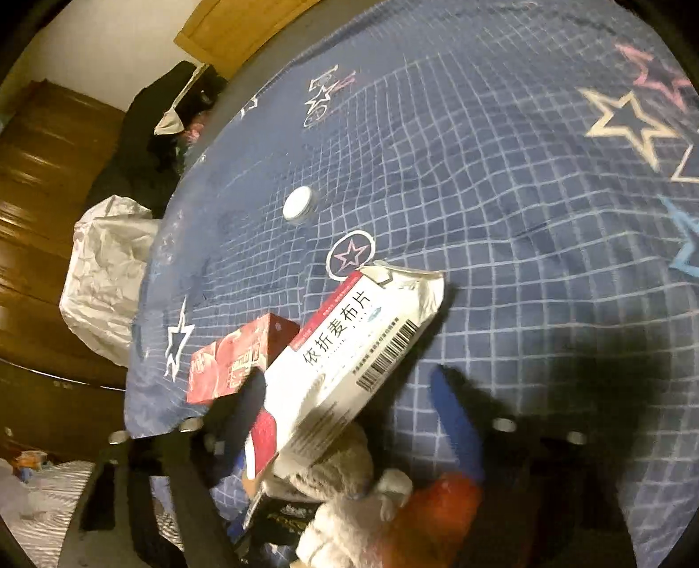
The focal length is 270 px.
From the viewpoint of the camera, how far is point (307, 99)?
0.411 meters

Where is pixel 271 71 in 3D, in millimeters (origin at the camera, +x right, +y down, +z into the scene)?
(-257, -719, 688)

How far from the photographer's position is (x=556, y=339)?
11.7 cm

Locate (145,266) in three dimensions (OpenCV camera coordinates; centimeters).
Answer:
(-95.4, -9.5, 101.8)

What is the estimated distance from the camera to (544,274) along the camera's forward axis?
0.130 metres

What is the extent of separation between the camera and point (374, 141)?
26.4cm

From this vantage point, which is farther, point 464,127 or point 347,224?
point 347,224

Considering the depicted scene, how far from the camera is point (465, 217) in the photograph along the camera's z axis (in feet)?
0.577

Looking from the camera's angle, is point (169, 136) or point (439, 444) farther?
point (169, 136)

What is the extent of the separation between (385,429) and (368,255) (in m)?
0.135

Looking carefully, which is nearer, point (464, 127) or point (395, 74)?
point (464, 127)

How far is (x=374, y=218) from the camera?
0.233 m

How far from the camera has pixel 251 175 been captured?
45.4cm

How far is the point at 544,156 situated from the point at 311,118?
351 millimetres

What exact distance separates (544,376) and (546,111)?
19.5cm

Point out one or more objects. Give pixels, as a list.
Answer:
- white box [348, 351]
- wardrobe [42, 182]

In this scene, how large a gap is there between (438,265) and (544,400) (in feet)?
0.368

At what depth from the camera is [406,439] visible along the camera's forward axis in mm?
155
